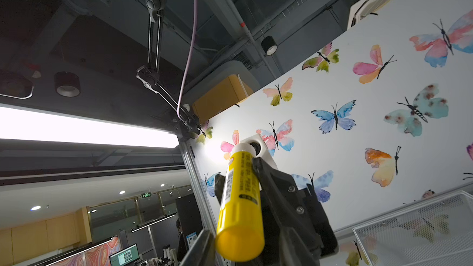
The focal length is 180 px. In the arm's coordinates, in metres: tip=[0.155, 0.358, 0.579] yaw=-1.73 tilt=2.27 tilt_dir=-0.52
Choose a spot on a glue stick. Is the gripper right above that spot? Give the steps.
Glue stick: pixel (239, 241)
Spot straight below the gripper: (244, 240)
Error right in the picture ≈ -0.001 m
Error up in the picture ≈ -0.003 m
Picture right, in the arm's axes = (cos(yaw), sin(yaw)) = (cos(-1.73), sin(-1.73)) = (-0.159, -0.987)
Picture up, in the arm's axes = (-sin(yaw), cos(yaw)) = (0.987, -0.159)
Move = error right × picture right + error up × picture up = -0.001 × (-0.159, -0.987) + (-0.003) × (0.987, -0.159) = (-0.003, 0.001) m
New position = tip + move = (0.155, 0.358) + (-0.003, 0.001) = (0.152, 0.359) m
Distance to move = √((-0.003)² + 0.001²) = 0.003 m
Lined up (within 0.02 m)? 0.003 < 0.02, so yes
